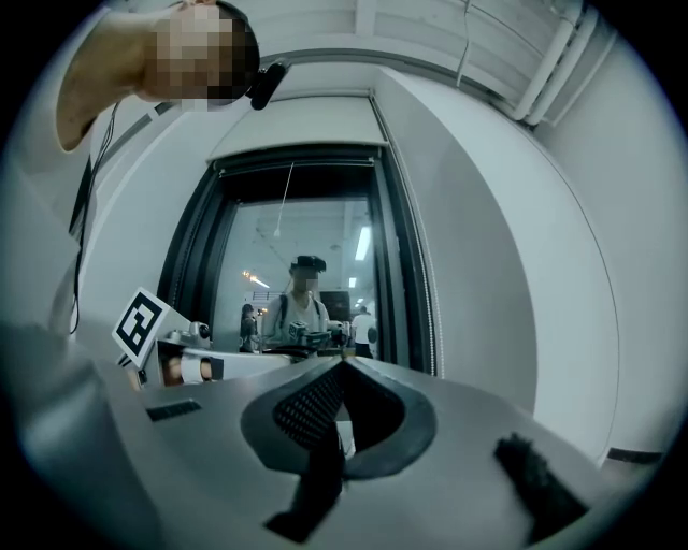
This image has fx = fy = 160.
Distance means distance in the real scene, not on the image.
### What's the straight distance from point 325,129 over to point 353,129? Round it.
11 cm

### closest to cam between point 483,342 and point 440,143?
point 483,342

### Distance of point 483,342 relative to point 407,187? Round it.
45 cm

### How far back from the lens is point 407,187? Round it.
44 cm

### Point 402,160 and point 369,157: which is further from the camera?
point 369,157

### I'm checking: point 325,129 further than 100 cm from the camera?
no

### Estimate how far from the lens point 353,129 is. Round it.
54 cm

